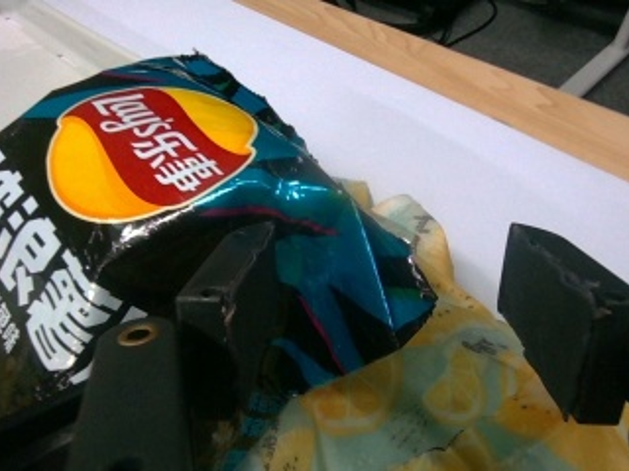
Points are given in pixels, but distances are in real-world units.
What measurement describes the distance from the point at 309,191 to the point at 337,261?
2.0cm

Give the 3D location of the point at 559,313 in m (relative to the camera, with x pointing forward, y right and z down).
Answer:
(0.073, 0.044, 0.014)

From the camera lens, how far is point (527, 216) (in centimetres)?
22.7

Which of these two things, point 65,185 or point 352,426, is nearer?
point 65,185

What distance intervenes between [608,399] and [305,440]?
12.3 centimetres

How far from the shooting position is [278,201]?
0.107m

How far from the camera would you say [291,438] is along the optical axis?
16.7 centimetres

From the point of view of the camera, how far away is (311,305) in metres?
0.126

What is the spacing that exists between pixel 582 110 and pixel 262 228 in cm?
29.6

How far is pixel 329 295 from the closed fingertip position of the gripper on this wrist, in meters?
0.018

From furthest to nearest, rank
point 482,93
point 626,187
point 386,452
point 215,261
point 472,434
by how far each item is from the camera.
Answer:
point 482,93 → point 626,187 → point 386,452 → point 472,434 → point 215,261

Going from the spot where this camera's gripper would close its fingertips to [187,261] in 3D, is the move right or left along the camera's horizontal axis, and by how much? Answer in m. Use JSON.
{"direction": "left", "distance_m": 0.049}

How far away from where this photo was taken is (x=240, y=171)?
10.6cm

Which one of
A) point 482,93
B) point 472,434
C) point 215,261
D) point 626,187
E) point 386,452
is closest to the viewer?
point 215,261

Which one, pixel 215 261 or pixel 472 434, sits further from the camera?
pixel 472 434

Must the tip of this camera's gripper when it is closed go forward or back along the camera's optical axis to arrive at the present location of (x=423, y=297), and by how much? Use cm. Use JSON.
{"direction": "back", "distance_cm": 2.0}

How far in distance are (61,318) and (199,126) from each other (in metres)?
0.059

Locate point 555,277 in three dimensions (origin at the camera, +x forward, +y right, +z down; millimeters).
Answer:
(74, 44, 8)

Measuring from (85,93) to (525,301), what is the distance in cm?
13.6

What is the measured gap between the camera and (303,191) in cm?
10.6

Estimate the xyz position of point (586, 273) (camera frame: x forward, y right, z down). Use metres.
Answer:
(0.070, 0.047, 0.007)

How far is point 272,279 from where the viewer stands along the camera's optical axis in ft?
0.292

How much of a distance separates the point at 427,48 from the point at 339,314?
328mm

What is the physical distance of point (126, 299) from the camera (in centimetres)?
10.5

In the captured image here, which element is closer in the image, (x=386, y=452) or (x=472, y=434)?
(x=472, y=434)

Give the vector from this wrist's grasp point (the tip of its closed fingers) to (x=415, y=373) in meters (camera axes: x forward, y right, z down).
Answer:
(0.041, 0.019, 0.044)

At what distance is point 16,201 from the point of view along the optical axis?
11.9cm
